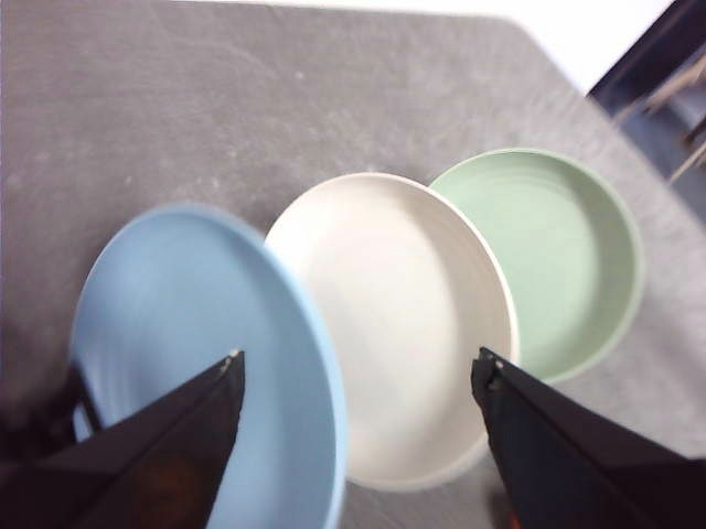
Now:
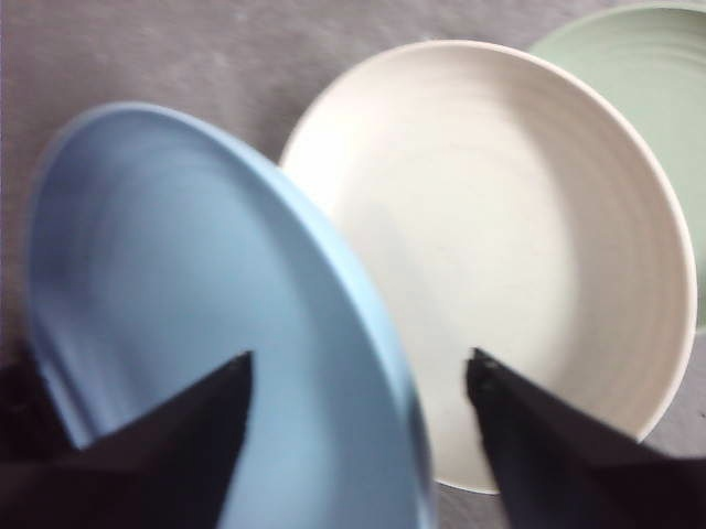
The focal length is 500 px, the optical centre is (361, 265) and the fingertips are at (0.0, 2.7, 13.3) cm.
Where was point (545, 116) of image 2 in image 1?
[432, 222]
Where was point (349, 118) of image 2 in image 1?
[308, 220]
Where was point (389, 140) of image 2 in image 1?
[335, 234]
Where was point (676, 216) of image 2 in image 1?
[506, 294]
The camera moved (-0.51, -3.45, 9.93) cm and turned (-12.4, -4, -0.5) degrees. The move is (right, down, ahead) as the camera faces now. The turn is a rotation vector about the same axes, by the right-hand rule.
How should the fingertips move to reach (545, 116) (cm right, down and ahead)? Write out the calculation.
Match in image 1: (432, 222)
Lens distortion: small
Without the rotation = (432, 222) rotated by (12.4, 4, 0.5) degrees = (473, 109)
Shift in x = 473 − 545 = -72 px
Pixels from centre = 473 − 361 = 112 px
Depth = (focal length × move right − pixels from centre × move ahead) ÷ shift = (500 × (-0.51) − 112 × 9.93) ÷ (-72) = (-255 − 1112.16) ÷ (-72) = -1367.16 ÷ (-72) = 19.0 cm
Right of the camera = (x − centre x) × depth ÷ focal length = (545 − 361) × 19.0 ÷ 500 = 7.0 cm
Down from the camera = (y − centre y) × depth ÷ focal length = (116 − 265) × 19.0 ÷ 500 = -5.7 cm
From the fingertips = (right, down, depth) − fingertips = (7.0, -5.7, 19.0) − (0.0, 2.7, 13.3) = (7.0, -8.4, 5.7) cm
Is that point where the fingertips would close? no
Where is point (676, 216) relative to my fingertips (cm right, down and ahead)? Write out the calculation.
Match in image 1: (506, 294)
Lens distortion: small
Without the rotation = (506, 294) rotated by (12.4, 4, 0.5) degrees = (547, 186)
Shift in x = 547 − 676 = -129 px
Pixels from centre = 547 − 361 = 186 px
Depth = (focal length × move right − pixels from centre × move ahead) ÷ shift = (500 × (-0.51) − 186 × 9.93) ÷ (-129) = (-255 − 1846.98) ÷ (-129) = -2101.98 ÷ (-129) = 16.3 cm
Right of the camera = (x − centre x) × depth ÷ focal length = (676 − 361) × 16.3 ÷ 500 = 10.3 cm
Down from the camera = (y − centre y) × depth ÷ focal length = (216 − 265) × 16.3 ÷ 500 = -1.6 cm
From the fingertips = (right, down, depth) − fingertips = (10.3, -1.6, 16.3) − (0.0, 2.7, 13.3) = (10.3, -4.3, 3.0) cm
Is that point where the fingertips would close? no
